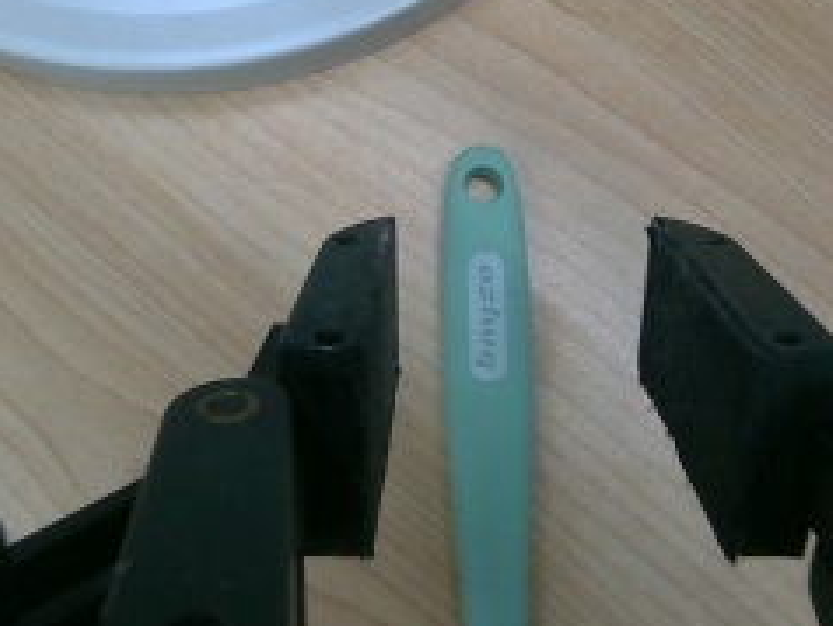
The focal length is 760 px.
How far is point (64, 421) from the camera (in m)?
0.148
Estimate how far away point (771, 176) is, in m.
0.161
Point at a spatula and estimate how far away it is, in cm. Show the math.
Position in the image: (491, 389)
Edge pixels: (446, 398), (533, 398)
Size in the image = 533 − 446 = 87 px
Physical size ≈ 1.7 cm
Depth = focal length × physical size ÷ size in the image = 760 × 1.7 ÷ 87 = 14.9 cm
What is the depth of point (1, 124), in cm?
15.8
